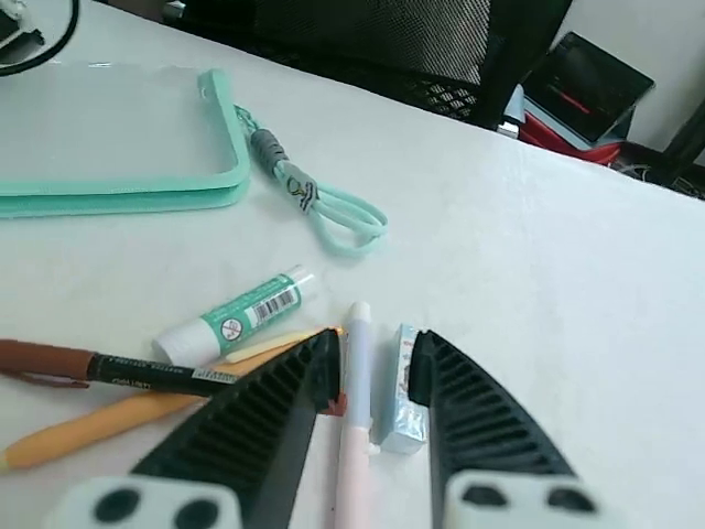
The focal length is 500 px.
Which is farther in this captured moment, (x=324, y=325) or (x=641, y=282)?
(x=641, y=282)

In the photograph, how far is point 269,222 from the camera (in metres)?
0.296

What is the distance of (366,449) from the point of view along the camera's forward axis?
0.207 metres

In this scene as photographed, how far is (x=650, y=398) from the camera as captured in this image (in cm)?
28.0

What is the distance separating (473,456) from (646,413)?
0.769 ft

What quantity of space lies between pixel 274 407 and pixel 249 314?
124mm

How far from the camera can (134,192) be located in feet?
0.898

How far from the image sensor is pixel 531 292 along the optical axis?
0.315 metres

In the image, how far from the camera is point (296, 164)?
0.342m

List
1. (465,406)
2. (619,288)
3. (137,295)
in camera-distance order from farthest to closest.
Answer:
(619,288), (137,295), (465,406)

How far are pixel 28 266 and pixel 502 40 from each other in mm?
541

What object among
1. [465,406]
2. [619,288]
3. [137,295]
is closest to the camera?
[465,406]

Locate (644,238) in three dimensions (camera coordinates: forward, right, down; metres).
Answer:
(0.391, 0.220, -0.021)

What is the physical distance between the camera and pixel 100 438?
0.185 metres

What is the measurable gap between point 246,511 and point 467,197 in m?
0.320

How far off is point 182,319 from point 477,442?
18.1 cm

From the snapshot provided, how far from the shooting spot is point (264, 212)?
30.1 centimetres

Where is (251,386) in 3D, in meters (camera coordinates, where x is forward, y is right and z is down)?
(0.109, -0.025, 0.027)

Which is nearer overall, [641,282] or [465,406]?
[465,406]

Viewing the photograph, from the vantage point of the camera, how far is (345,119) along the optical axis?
396mm

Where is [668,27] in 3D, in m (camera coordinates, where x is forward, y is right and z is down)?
(1.492, 0.916, -0.716)

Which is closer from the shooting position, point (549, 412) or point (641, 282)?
point (549, 412)

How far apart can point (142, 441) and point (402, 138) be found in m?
0.292
